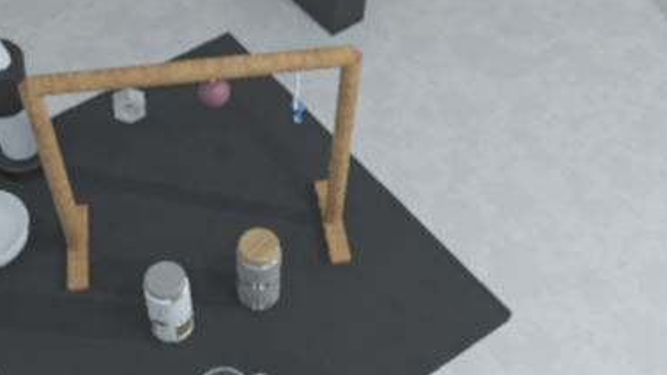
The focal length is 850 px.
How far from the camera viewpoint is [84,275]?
1.290 metres

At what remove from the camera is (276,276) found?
1242mm

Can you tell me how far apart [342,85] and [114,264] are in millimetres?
474

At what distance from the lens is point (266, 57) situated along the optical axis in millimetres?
1083

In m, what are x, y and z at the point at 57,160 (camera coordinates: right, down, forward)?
(-0.381, -0.039, 1.148)

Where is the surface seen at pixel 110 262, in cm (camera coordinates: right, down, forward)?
(-35.4, 12.0, 132.2)

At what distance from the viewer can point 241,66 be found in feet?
3.533

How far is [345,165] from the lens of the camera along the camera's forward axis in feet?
4.170

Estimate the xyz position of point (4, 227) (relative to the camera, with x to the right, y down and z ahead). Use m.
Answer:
(-0.537, 0.064, 1.341)

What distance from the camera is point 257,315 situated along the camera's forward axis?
4.214 ft

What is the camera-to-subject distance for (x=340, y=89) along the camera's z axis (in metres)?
1.149

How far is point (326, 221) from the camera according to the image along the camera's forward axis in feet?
4.540

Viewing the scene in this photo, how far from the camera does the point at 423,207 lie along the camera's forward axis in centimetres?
253.5
